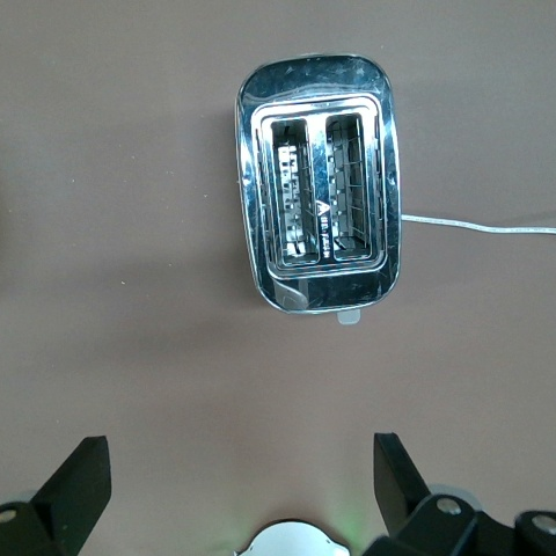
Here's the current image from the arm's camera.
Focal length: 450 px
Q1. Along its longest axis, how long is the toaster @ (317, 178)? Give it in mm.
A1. 246 mm

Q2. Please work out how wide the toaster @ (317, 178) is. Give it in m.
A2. 0.153 m

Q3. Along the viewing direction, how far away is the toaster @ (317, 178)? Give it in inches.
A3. 17.0 in

